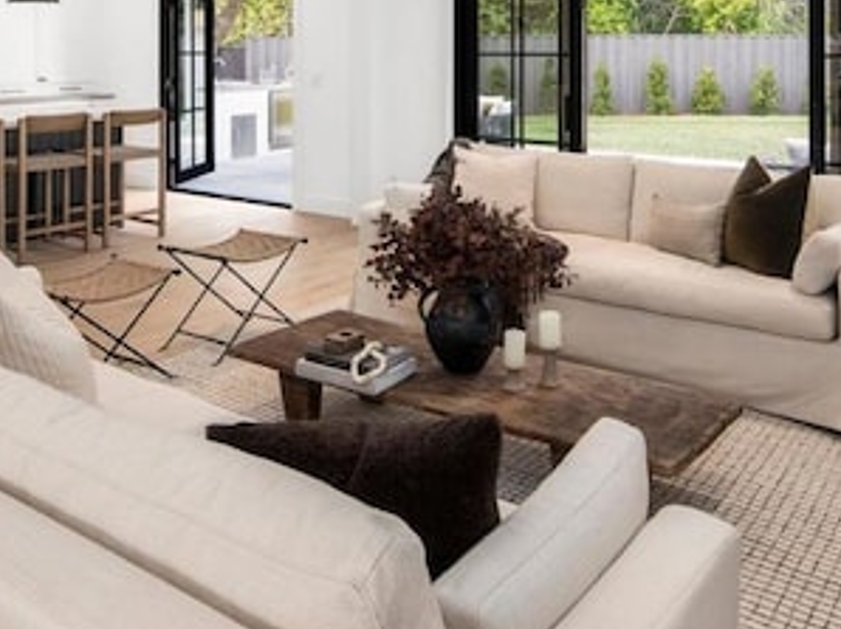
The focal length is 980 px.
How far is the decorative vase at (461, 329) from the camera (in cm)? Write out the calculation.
Edge pixels: (461, 281), (461, 376)
Physical size ≈ 29.8 cm
Apparent size = 376 - 281 = 95 px
Distance from the camera = focal length * physical size / apparent size = 980 * 29.8 / 95 = 307.4 cm
